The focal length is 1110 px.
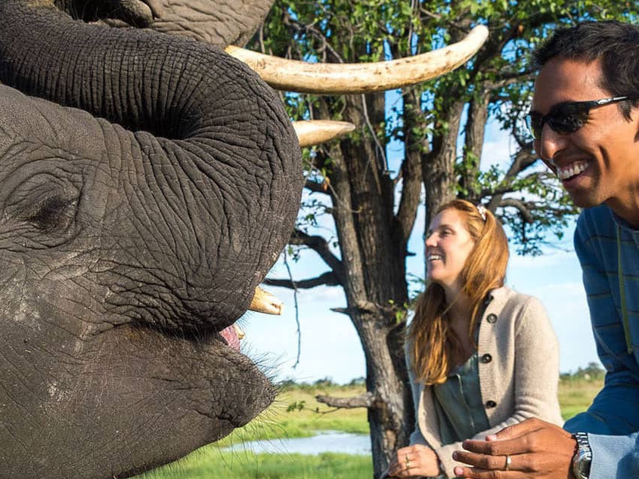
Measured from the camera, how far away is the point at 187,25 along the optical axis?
4598 millimetres

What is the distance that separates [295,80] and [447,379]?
4.72 ft

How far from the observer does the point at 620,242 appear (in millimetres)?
2987

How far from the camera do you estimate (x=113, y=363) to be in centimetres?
258

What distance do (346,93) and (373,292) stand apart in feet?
23.7

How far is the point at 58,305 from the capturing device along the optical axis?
2.48 m

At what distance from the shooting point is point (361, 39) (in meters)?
10.3

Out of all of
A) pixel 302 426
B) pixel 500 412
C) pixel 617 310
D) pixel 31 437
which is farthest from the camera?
pixel 302 426

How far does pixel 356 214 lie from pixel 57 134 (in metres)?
9.55

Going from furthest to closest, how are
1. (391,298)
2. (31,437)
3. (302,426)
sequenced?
1. (302,426)
2. (391,298)
3. (31,437)

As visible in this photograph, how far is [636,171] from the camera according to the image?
2764mm

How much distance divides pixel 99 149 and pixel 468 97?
854 cm

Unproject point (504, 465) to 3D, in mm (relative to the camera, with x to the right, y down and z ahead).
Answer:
(406, 497, 2428)

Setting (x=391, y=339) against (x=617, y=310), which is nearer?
(x=617, y=310)

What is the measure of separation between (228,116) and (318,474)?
11.4 meters

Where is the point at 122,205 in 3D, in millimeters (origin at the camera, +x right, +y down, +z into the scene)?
(-465, -79, 2628)

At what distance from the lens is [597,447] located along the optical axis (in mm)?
2529

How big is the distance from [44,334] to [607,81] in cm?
147

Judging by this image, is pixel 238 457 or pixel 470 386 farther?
pixel 470 386

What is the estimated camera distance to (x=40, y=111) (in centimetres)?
271

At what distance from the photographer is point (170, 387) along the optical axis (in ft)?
8.71

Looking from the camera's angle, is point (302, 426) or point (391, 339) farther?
point (302, 426)

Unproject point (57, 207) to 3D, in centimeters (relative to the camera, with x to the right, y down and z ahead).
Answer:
(-60, -7, 255)
